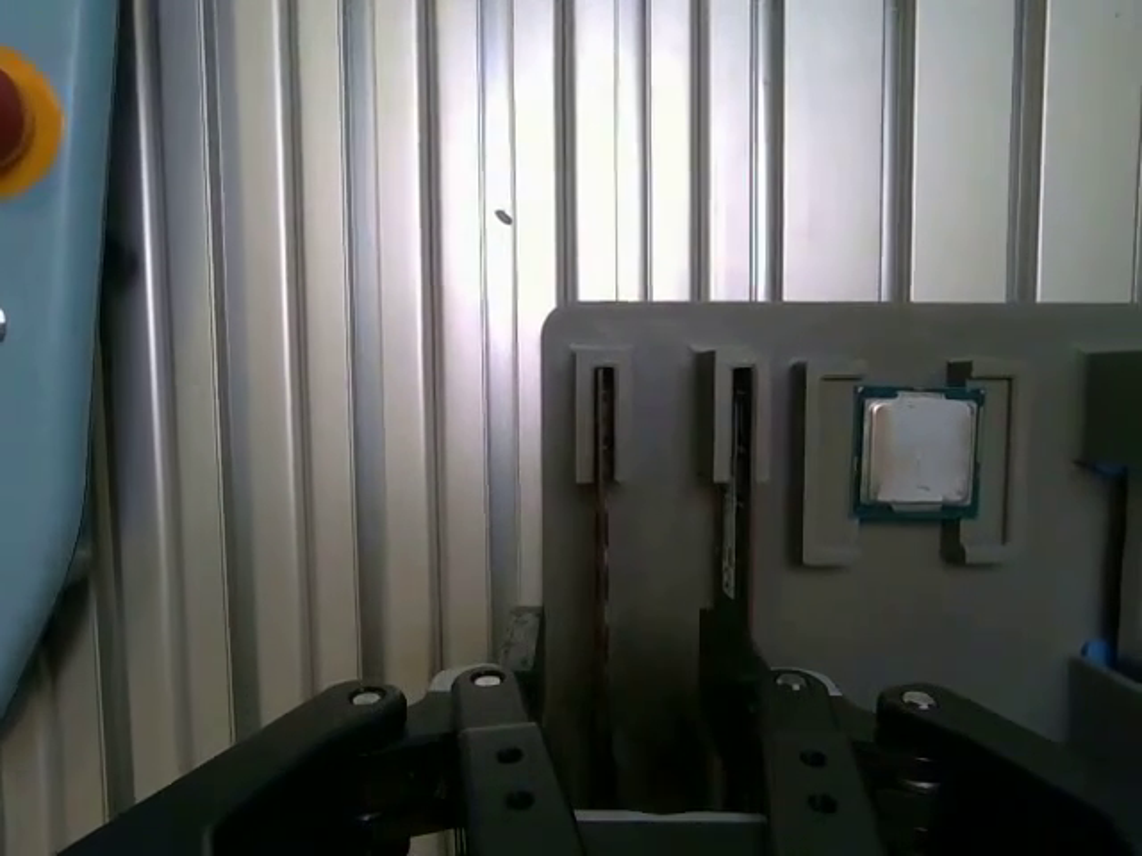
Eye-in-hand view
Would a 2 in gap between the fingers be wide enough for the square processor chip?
Yes.
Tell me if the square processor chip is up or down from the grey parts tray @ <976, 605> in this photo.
up
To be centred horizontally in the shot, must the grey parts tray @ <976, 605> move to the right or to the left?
left
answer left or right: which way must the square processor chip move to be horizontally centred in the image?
left
